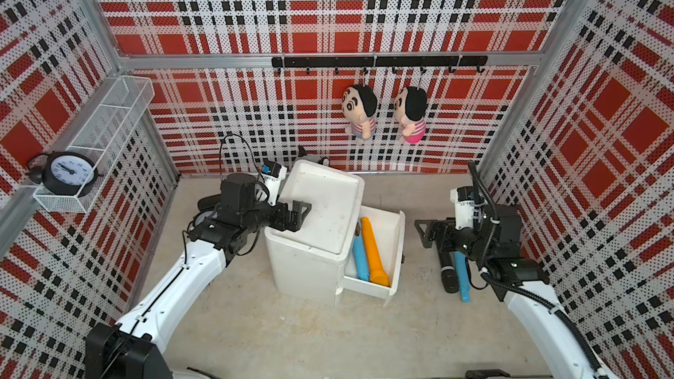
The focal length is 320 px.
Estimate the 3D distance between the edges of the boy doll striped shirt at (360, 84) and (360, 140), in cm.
16.4
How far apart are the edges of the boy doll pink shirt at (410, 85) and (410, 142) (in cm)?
16.8
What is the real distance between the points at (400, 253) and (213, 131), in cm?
75.1
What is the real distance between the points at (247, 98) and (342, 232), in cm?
55.9
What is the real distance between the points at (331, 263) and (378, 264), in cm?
19.0
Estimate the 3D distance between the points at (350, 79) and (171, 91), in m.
0.55
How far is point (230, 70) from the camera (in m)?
0.96
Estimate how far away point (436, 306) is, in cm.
91.3
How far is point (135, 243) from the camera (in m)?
1.02
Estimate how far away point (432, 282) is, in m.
0.96
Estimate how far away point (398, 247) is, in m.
0.87
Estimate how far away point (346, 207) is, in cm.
82.7
